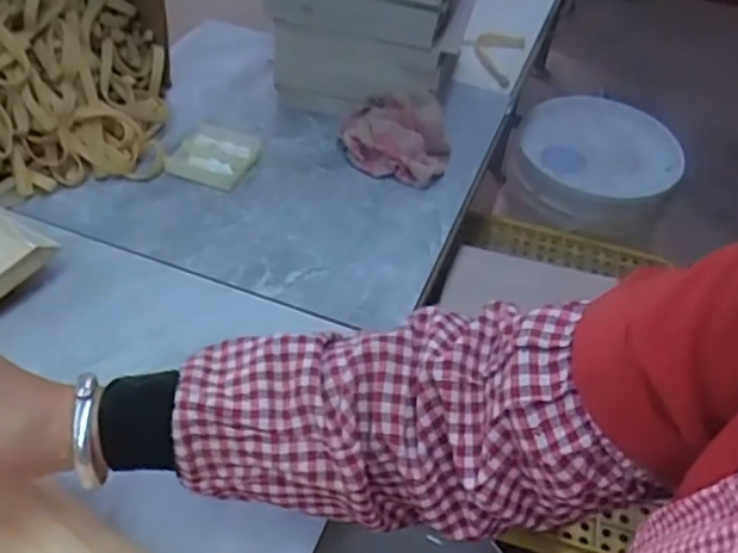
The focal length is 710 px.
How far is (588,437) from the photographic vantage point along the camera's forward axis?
0.297 m

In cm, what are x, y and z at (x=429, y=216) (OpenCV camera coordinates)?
(5.7, -5.6, 66.1)

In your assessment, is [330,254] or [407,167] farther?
[407,167]

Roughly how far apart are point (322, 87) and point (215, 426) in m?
0.473

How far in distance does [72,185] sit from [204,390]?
38.3 cm

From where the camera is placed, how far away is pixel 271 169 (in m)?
0.694

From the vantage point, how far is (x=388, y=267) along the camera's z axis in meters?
0.616

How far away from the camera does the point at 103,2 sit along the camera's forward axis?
0.718m

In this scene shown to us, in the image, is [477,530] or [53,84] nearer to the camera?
[477,530]

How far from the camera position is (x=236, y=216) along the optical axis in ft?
2.105

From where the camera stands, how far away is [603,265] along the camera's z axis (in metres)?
1.227

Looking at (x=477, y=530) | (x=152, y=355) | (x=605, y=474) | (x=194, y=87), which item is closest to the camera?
(x=605, y=474)

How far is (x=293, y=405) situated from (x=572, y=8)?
7.741 ft

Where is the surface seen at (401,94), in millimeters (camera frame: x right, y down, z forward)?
(32, -179, 696)

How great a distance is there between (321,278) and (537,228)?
748 millimetres

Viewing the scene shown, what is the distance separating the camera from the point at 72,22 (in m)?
0.683

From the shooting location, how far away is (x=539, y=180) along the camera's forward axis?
1279 millimetres

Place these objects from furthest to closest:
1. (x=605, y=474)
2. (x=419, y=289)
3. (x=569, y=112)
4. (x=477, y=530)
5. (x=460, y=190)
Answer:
(x=569, y=112) > (x=460, y=190) > (x=419, y=289) > (x=477, y=530) > (x=605, y=474)

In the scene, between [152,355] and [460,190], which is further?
[460,190]

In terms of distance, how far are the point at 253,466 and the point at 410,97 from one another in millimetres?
441

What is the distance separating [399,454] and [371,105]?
18.28 inches

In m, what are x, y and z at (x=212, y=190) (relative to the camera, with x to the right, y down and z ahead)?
(-0.147, -0.081, 0.662)

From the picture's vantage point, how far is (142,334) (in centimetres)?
53.6
